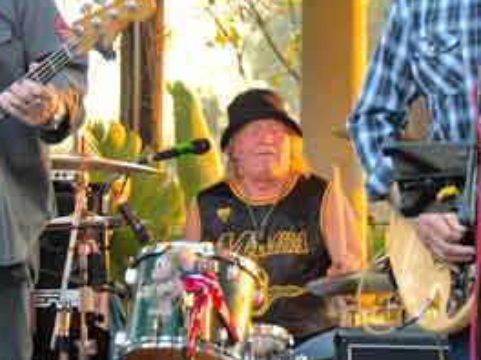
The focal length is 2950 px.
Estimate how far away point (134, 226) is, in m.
12.703
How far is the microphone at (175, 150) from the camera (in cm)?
1258.9
